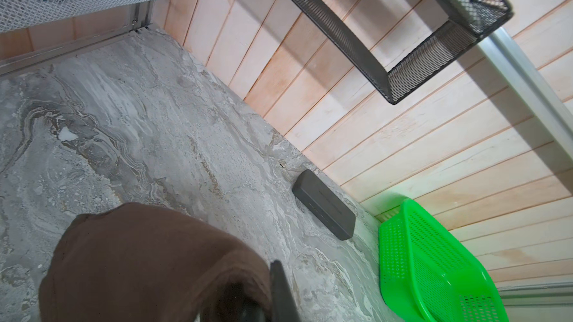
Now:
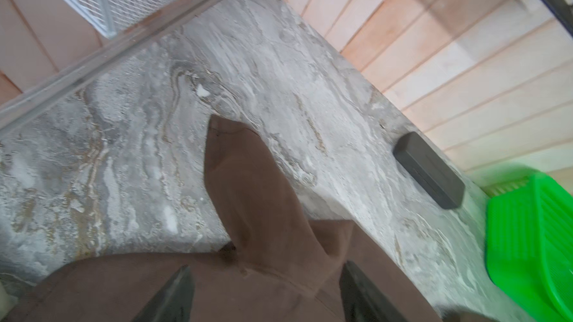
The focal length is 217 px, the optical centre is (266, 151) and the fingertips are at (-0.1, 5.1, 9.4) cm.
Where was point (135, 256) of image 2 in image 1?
out of view
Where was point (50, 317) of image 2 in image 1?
out of view
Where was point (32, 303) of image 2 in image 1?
out of view
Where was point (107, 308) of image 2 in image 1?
out of view
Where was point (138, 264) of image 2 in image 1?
out of view
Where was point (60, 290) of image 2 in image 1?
out of view
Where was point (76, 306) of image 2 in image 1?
out of view
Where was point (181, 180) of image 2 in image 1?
[10, 245]
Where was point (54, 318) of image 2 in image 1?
out of view
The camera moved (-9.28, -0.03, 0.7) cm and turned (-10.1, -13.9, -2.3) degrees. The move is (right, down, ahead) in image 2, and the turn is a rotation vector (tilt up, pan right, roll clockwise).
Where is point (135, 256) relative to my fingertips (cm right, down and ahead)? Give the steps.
Same point in image 1: out of view, so can't triangulate
Depth by eye ≈ 22.5 cm
Right of the camera ≈ -13.6 cm
Down from the camera ≈ 10.1 cm
Offset = (right, down, depth) - fingertips = (-13.6, 10.1, 22.5) - (-0.1, 5.1, 9.4) = (-13.5, 5.0, 13.1) cm
Would closing now pinch that exact spot? no
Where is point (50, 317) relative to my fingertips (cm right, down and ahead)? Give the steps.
Same point in image 1: out of view, so can't triangulate
Depth by eye ≈ 19.5 cm
Right of the camera ≈ -19.5 cm
Down from the camera ≈ 14.0 cm
Offset = (right, down, depth) - fingertips = (-19.5, 14.0, 19.5) - (-0.1, 5.1, 9.4) = (-19.4, 8.9, 10.1) cm
Would closing now pinch that exact spot? no
